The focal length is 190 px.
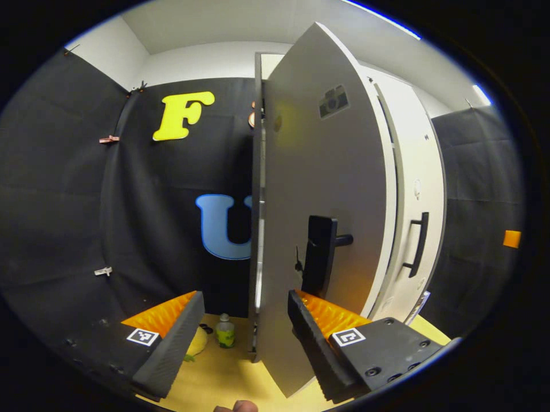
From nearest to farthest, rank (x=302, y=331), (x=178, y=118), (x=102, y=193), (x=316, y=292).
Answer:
(x=302, y=331), (x=316, y=292), (x=102, y=193), (x=178, y=118)

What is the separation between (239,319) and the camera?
73.1cm

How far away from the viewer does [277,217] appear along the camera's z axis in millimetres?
309

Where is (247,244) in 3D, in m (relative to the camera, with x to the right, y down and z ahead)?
(-0.120, 0.196, 0.790)

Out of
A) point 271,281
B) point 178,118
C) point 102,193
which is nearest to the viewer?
point 271,281

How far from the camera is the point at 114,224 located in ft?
1.940

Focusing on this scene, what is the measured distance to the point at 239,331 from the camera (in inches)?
23.79

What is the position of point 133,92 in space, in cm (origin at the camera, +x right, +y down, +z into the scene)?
(-78.5, -78.2, 62.1)

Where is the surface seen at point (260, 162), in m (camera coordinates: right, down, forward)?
(-0.026, -0.100, 0.356)

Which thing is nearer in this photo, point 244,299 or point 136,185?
point 136,185

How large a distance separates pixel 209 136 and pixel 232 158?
16.6 centimetres

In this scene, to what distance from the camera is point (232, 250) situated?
77.8 cm

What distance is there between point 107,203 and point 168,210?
308mm

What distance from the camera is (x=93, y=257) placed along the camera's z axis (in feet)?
1.515

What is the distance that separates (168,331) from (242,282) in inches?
31.27

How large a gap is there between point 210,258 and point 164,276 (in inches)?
10.07

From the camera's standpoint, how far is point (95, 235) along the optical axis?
496mm

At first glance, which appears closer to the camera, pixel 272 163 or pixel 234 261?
pixel 272 163

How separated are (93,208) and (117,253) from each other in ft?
0.870

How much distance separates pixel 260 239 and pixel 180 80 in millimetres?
1077

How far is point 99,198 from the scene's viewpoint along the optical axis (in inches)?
21.03

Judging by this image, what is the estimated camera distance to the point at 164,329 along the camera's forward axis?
6.6cm

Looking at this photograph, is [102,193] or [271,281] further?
[102,193]
